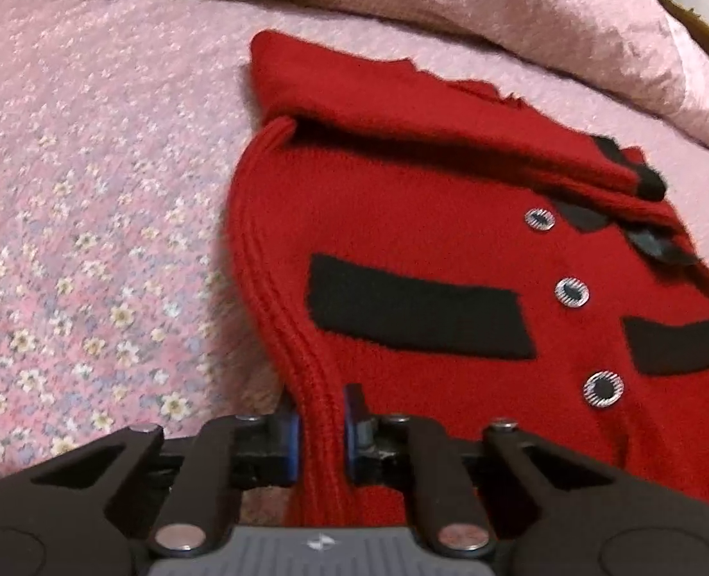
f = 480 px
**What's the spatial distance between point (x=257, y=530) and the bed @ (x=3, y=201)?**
It comes to 25cm.

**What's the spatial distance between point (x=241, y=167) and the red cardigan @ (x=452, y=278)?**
It comes to 13cm.

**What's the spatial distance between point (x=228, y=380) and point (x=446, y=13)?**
It comes to 60cm.

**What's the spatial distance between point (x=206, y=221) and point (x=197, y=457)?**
It comes to 19cm.

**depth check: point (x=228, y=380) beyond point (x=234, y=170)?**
No

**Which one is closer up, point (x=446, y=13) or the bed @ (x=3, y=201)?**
The bed @ (x=3, y=201), I think.

